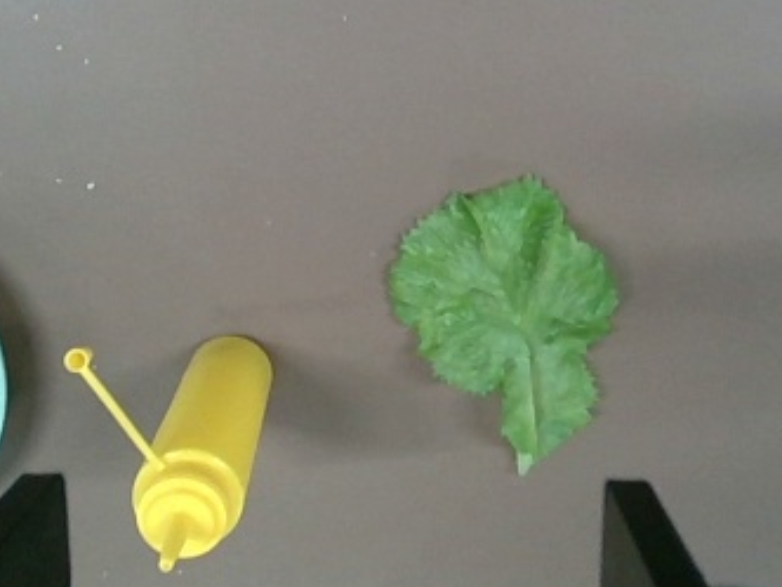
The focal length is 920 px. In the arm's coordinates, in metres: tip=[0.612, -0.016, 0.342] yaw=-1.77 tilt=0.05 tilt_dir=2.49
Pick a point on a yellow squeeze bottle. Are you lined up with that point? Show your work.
Yellow squeeze bottle: at (196, 472)
Going straight down, the gripper lands at: (390, 179)
Gap right in the picture ≈ -0.079 m
Gap up in the picture ≈ -0.101 m
Picture right, in the arm's axes = (cos(yaw), sin(yaw)) = (cos(-1.77), sin(-1.77)) = (-0.198, -0.980)
Picture up, in the arm's axes = (-sin(yaw), cos(yaw)) = (0.980, -0.198)
Move = gap right * picture right + gap up * picture up = -0.079 * (-0.198, -0.980) + (-0.101) * (0.980, -0.198) = (-0.083, 0.097) m
Goal = tip + move = (0.612, -0.016) + (-0.083, 0.097) = (0.529, 0.081) m
Distance to move = sqrt((-0.083)^2 + 0.097^2) = 0.128 m
Lined up (within 0.02 m)? 0.128 >= 0.02, so no
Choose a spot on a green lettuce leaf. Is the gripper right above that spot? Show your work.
Green lettuce leaf: at (500, 288)
Going straight down, the gripper lands at: (390, 179)
Gap right in the picture ≈ 0.060 m
Gap up in the picture ≈ -0.060 m
Picture right, in the arm's axes = (cos(yaw), sin(yaw)) = (cos(-1.77), sin(-1.77)) = (-0.198, -0.980)
Picture up, in the arm's axes = (-sin(yaw), cos(yaw)) = (0.980, -0.198)
Move = gap right * picture right + gap up * picture up = 0.060 * (-0.198, -0.980) + (-0.060) * (0.980, -0.198) = (-0.071, -0.047) m
Goal = tip + move = (0.612, -0.016) + (-0.071, -0.047) = (0.541, -0.063) m
Distance to move = sqrt((-0.071)^2 + (-0.047)^2) = 0.085 m
Lined up (within 0.02 m)? 0.085 >= 0.02, so no
